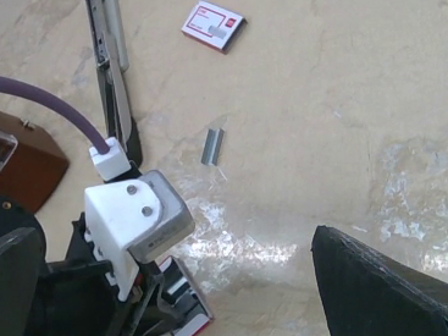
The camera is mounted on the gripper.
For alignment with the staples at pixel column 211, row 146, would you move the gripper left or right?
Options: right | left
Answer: right
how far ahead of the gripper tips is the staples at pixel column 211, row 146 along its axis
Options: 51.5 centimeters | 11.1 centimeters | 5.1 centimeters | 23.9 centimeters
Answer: 23.9 centimeters
